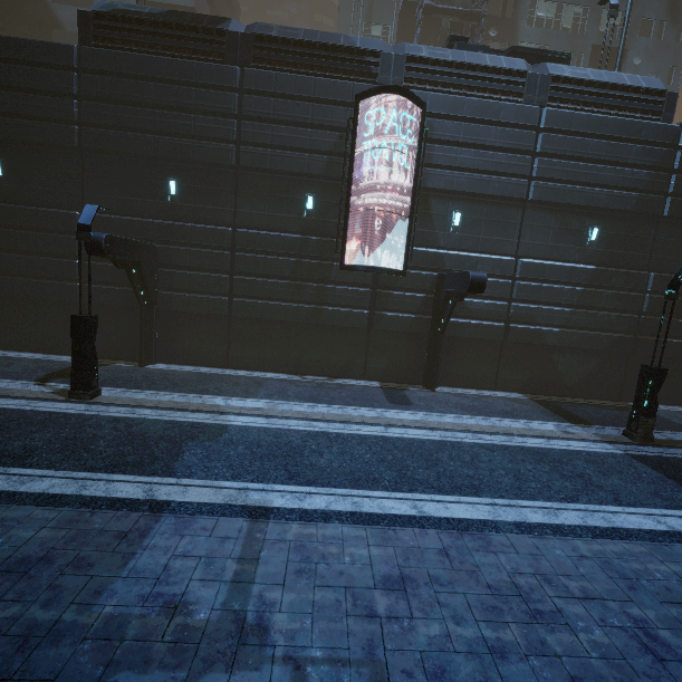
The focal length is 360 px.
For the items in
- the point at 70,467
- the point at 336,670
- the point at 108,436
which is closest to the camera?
the point at 336,670

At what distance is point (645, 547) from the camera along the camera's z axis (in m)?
6.33

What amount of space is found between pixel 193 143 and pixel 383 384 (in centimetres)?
1235

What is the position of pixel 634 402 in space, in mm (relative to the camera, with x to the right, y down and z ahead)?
(9561, 1992, 11532)

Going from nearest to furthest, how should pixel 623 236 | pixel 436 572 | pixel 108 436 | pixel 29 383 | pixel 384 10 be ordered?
1. pixel 436 572
2. pixel 108 436
3. pixel 29 383
4. pixel 623 236
5. pixel 384 10

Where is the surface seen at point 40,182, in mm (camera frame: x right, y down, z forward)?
(-11858, -6273, 14204)

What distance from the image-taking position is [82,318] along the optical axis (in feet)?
33.5

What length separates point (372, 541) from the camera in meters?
5.85

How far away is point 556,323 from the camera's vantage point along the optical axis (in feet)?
51.2

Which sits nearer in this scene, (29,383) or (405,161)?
(29,383)

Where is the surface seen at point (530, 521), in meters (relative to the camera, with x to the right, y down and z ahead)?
(3.61, 3.43, 6.77)

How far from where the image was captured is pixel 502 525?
659 centimetres

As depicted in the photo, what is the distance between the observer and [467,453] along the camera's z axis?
945 cm

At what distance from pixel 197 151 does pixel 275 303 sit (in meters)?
6.60

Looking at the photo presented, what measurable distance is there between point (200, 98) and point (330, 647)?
16.9 meters

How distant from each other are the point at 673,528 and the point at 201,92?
62.4 ft

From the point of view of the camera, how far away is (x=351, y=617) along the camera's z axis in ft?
14.7

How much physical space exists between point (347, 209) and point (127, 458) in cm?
1115

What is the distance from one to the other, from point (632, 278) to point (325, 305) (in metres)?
13.4

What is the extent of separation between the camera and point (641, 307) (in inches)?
623

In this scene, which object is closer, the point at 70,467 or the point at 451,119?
the point at 70,467

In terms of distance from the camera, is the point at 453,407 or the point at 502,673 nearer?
the point at 502,673

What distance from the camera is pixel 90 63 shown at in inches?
528
